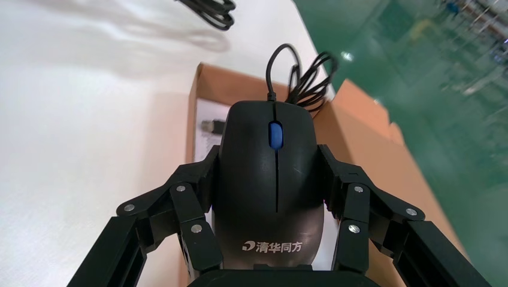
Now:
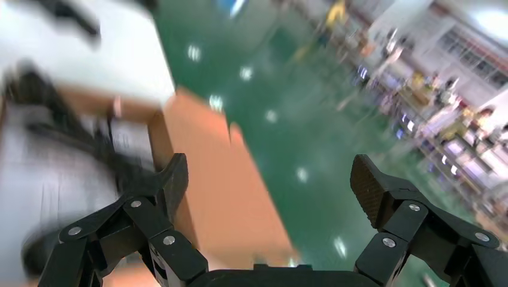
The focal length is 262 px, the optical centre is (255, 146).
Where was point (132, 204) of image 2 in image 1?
on the gripper
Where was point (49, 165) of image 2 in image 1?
hidden
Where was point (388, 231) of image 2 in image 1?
on the gripper
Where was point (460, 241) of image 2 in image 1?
on the gripper
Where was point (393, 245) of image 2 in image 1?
on the gripper
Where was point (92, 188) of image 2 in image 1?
hidden
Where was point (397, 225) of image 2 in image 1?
on the gripper
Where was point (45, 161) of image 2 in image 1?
hidden
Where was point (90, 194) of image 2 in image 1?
hidden
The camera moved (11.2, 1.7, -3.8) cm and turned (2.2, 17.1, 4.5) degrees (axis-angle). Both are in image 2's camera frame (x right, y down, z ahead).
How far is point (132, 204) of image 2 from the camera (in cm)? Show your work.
Same point in image 1: it moves with the camera, so can't triangulate
Estimated depth ≈ 9.8 cm
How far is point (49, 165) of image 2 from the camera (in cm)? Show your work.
Same point in image 1: hidden, so can't triangulate
Estimated depth ≈ 28.5 cm
